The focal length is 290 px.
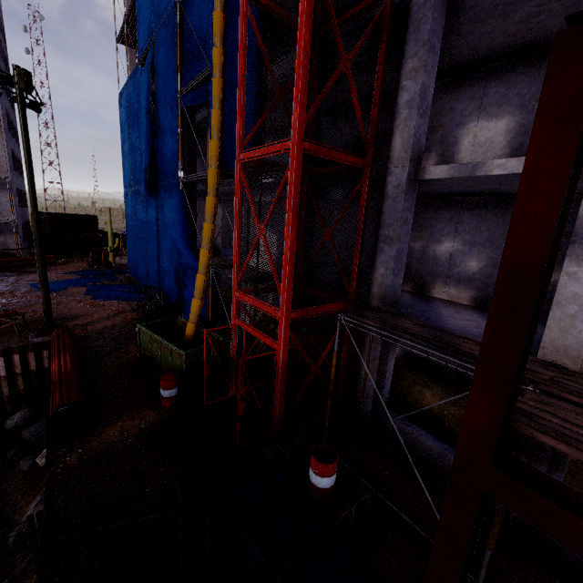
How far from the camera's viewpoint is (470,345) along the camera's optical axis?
231 inches

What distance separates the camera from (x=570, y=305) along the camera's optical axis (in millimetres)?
5238

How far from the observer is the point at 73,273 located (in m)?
26.8

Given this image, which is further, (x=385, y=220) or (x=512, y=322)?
(x=385, y=220)

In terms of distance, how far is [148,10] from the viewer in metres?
17.0

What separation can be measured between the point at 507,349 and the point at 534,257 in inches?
34.3

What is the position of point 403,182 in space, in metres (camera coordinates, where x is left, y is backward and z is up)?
(-2.88, -7.52, 2.81)

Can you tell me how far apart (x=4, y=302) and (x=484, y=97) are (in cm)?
2683

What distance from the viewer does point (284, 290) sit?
7129 millimetres

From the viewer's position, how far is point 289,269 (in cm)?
702

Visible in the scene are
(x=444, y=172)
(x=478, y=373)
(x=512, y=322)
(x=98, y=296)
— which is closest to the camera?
(x=512, y=322)

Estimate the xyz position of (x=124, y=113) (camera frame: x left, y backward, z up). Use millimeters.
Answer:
(13986, -24391, 14901)

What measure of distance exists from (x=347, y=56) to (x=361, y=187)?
300cm

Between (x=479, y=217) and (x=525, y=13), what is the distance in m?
5.12

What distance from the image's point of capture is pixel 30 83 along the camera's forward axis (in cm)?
1175

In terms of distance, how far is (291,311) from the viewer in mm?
7395

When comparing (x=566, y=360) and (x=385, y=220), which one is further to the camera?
(x=385, y=220)

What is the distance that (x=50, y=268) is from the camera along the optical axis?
29.2 meters

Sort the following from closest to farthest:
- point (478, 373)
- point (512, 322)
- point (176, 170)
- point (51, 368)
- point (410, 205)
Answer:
point (512, 322) < point (478, 373) < point (410, 205) < point (51, 368) < point (176, 170)

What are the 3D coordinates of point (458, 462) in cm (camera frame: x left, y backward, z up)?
(-184, -320, -188)

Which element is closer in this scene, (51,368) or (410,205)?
(410,205)

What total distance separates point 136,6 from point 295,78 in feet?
70.4

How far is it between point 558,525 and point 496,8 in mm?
10172
